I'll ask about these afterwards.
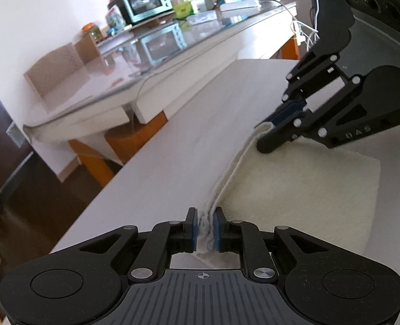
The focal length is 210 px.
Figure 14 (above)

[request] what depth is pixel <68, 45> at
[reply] 109.7 centimetres
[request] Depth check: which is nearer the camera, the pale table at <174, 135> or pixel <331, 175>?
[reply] pixel <331, 175>
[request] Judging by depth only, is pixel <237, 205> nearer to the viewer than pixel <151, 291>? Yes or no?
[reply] no
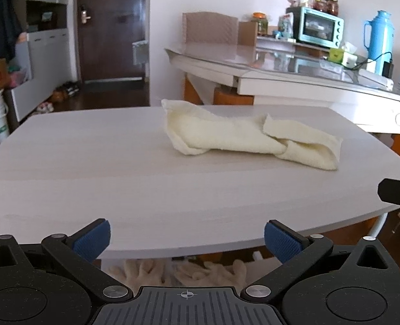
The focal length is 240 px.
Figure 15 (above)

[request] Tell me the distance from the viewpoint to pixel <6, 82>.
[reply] 150.5 centimetres
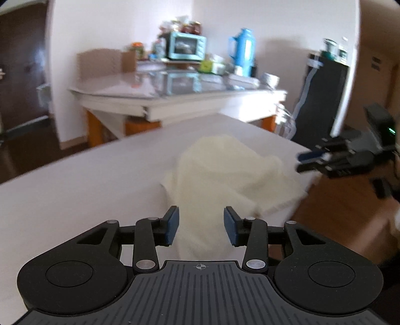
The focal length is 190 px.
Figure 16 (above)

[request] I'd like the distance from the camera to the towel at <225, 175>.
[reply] 31.2 centimetres
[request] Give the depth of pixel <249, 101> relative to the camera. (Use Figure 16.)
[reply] 76.3 centimetres
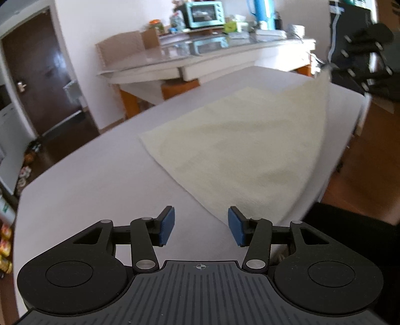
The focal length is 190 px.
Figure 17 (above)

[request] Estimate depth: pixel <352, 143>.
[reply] 112.9 centimetres
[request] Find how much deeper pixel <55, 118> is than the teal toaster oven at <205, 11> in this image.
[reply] 100.4 centimetres
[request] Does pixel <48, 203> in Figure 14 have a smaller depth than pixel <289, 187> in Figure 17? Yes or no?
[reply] no
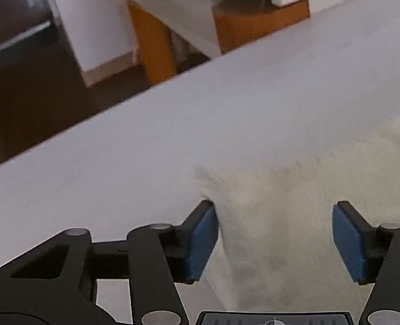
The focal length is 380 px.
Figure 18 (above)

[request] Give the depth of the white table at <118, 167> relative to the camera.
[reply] 27.5 centimetres
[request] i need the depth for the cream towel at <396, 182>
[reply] 19.1 centimetres
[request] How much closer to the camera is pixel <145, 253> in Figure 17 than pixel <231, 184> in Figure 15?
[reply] 22.3 centimetres
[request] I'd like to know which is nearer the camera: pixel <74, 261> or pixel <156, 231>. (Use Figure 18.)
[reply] pixel <74, 261>
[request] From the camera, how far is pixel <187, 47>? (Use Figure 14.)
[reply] 29.9 centimetres
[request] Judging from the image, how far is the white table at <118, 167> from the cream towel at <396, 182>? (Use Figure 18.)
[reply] 18.6 centimetres
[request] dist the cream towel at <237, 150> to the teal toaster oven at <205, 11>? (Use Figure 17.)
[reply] 196.3 centimetres
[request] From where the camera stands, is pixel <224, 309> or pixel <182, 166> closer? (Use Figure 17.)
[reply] pixel <224, 309>
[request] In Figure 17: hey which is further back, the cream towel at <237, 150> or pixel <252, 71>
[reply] pixel <252, 71>
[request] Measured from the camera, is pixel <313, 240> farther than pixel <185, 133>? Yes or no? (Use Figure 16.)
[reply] no
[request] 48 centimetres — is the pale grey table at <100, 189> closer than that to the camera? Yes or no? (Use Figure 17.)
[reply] yes
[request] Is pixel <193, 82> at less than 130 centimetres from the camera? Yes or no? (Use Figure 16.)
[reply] yes
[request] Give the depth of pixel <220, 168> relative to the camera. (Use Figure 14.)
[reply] 22.2 centimetres
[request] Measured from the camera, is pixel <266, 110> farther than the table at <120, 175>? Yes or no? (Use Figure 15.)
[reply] yes
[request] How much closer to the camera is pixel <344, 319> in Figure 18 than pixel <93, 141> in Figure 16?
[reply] 91.6 centimetres
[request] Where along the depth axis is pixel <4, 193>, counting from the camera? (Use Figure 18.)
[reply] 28.9 centimetres
